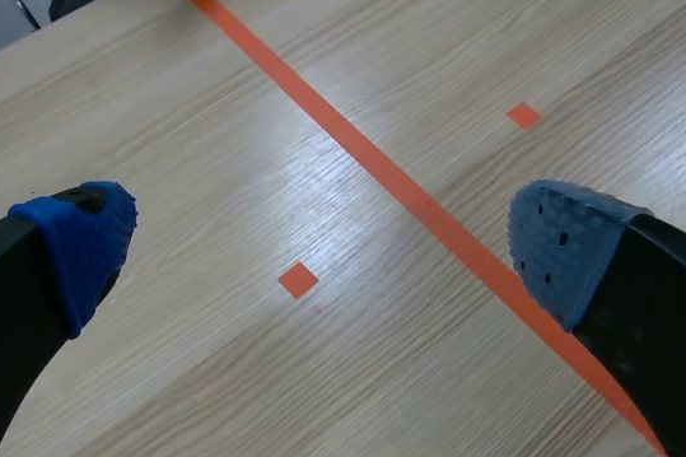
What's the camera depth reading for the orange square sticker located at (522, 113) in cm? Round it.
approximately 38 cm
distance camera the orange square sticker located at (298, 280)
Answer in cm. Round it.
approximately 34 cm
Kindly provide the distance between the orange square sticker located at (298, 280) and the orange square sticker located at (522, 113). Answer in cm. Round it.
approximately 22 cm
